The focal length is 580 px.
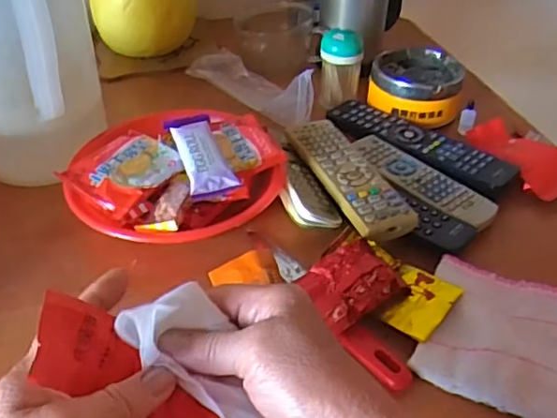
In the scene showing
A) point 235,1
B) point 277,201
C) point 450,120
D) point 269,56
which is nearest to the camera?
point 277,201

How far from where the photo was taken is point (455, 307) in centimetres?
42.1

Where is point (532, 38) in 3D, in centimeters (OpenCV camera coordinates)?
(46.8, -31.3, 106.2)

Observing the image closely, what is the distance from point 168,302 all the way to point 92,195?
0.660ft

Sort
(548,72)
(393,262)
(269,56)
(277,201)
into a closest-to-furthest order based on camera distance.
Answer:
(393,262)
(277,201)
(269,56)
(548,72)

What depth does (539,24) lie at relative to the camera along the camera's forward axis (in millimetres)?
1050

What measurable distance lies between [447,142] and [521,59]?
0.613 metres

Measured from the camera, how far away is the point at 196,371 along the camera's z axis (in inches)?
12.14

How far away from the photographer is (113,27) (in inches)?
28.16

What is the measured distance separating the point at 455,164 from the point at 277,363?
347 millimetres

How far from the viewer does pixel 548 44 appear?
3.543 feet

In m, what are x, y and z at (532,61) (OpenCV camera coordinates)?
(0.480, -0.279, 1.088)

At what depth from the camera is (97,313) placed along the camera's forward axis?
0.320 m

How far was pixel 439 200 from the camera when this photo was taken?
0.517m

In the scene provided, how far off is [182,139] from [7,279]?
0.182 metres

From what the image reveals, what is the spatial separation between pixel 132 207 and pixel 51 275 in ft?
0.273

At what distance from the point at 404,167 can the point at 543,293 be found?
178mm

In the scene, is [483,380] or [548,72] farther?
[548,72]

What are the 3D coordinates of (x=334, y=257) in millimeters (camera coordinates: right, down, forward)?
(42, 36, 437)

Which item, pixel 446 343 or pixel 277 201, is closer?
pixel 446 343

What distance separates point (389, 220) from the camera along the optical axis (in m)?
0.465

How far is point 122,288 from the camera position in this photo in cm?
34.6

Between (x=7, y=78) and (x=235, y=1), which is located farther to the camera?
(x=235, y=1)
